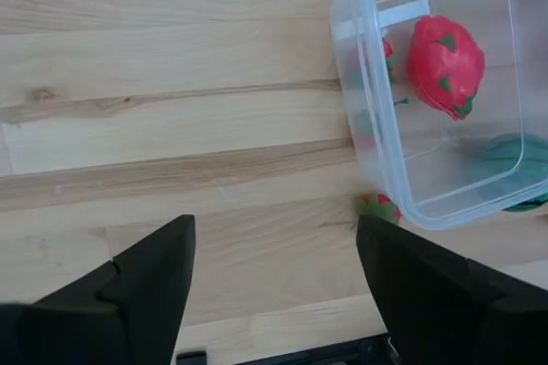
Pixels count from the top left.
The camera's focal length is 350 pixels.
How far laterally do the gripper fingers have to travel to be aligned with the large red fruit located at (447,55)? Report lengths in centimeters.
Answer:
Right by 12.4 centimeters
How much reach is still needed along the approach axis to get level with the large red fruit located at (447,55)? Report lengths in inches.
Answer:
6.0 inches
